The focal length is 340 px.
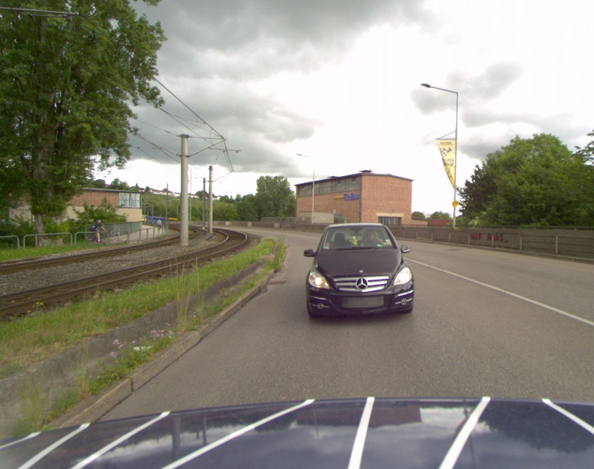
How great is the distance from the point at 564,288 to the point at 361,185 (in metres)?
45.9

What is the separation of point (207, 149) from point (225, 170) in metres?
15.9

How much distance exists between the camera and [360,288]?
16.5ft

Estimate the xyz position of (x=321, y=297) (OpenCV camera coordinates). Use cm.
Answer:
(44, 96, 529)

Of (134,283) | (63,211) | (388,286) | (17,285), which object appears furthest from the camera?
(63,211)

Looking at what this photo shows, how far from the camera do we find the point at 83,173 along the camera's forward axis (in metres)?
23.5

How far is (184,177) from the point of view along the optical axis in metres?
21.8

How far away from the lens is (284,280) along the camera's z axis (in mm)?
11017

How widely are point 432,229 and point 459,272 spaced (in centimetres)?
1235

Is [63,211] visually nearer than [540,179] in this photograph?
No

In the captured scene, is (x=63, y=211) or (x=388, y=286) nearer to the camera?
(x=388, y=286)

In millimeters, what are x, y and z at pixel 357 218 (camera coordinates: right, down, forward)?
(10024, -2494, 52776)

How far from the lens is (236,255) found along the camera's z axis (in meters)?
16.9

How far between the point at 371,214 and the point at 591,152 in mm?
38350

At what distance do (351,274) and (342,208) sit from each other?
171 ft

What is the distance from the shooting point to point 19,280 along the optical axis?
11589 millimetres

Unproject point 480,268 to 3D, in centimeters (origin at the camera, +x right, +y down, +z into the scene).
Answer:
(632, 119, 1062)

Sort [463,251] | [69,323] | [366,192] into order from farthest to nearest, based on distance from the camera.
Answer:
[366,192], [463,251], [69,323]

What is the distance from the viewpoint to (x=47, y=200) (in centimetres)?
2385

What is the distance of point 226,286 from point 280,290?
1799 mm

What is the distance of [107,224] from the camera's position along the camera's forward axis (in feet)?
104

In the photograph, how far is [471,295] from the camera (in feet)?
23.0

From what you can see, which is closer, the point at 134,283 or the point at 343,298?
the point at 343,298
